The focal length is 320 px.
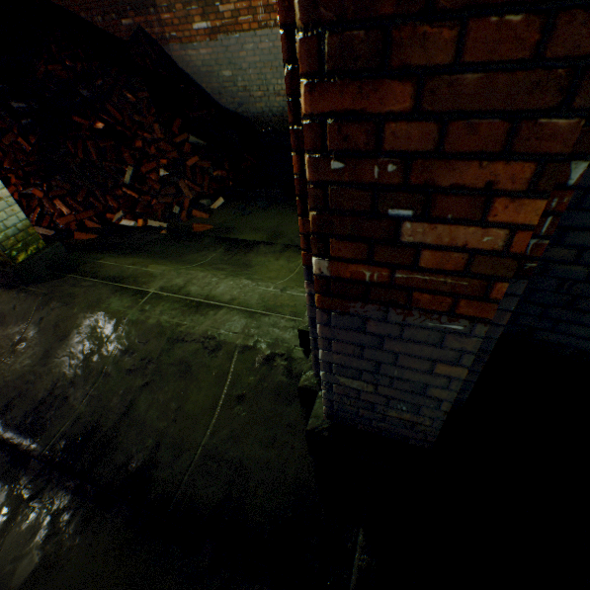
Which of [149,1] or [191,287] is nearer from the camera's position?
[191,287]

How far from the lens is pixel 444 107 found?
77 cm

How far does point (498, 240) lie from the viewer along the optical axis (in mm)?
936

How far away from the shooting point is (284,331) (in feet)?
9.18

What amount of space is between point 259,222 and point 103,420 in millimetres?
3632

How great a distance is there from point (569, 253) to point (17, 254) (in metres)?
4.99

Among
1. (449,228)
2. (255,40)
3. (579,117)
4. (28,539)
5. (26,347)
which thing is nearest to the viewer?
(579,117)

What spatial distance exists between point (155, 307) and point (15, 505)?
1832mm

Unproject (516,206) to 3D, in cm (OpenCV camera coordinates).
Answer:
(60, -24, 86)

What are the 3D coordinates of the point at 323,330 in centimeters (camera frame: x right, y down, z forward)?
(13, 17, 147)

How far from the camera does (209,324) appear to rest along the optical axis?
2.95 metres

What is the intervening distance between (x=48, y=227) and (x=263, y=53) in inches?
192

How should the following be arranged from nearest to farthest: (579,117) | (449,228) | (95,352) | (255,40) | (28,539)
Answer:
(579,117)
(449,228)
(28,539)
(95,352)
(255,40)

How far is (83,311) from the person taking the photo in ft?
10.8

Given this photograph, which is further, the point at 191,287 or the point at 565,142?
the point at 191,287

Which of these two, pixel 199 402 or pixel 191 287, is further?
pixel 191 287

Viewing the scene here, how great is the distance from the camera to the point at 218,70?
627 centimetres

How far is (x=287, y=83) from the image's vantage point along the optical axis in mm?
1114

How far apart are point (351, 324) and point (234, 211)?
15.4 feet

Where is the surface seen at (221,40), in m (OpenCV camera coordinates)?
(-1.35, -4.68, 5.89)

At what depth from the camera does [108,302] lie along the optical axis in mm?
3334

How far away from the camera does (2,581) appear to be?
6.69 feet

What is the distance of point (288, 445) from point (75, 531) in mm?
1611
